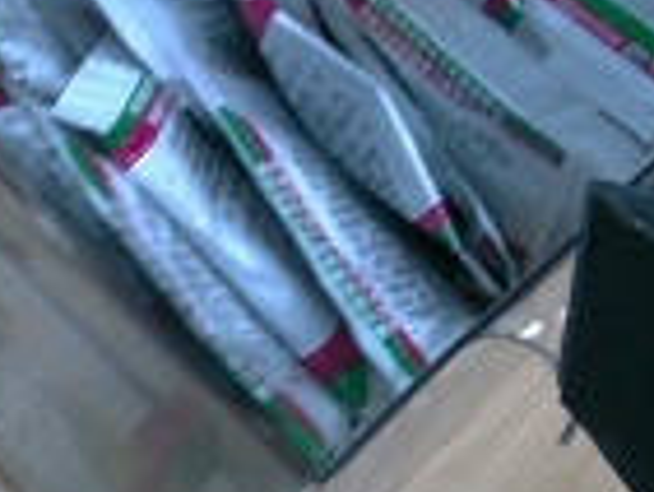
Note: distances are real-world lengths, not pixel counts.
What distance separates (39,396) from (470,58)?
3.82 inches

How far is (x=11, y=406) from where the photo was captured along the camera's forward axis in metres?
0.19

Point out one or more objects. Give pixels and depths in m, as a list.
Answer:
- sachets [243, 118]: 0.178 m

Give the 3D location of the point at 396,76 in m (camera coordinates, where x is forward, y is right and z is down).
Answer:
(0.200, 0.013, -0.033)

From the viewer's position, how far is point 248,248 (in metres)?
0.17

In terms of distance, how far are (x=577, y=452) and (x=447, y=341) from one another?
94 mm

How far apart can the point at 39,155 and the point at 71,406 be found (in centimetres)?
4.8

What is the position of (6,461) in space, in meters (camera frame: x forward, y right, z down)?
(0.205, -0.067, 0.045)

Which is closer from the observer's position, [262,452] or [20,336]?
[262,452]

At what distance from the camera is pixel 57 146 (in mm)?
139

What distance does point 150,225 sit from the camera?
0.15m

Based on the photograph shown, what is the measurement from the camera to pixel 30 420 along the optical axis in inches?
7.18

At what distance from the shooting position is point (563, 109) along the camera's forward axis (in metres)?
0.17

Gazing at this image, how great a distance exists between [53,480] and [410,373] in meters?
0.07

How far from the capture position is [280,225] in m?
0.18

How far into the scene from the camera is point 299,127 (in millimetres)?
200

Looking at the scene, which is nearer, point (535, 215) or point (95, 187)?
point (95, 187)

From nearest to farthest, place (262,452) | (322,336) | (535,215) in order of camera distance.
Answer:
(262,452) → (322,336) → (535,215)
